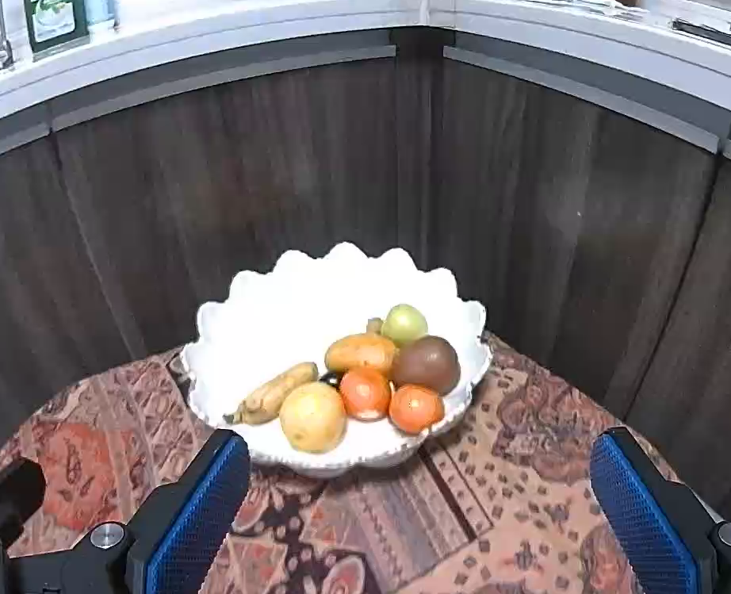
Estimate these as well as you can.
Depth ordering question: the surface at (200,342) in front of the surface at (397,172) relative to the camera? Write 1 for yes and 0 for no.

1

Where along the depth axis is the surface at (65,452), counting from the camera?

The camera is 41.6cm from the surface at (65,452).

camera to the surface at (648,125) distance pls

The depth is 31.6cm.

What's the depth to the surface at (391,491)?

Somewhere near 38.7cm.

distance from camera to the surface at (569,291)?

Around 46.7cm.

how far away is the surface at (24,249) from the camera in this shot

Maybe 44.9cm.

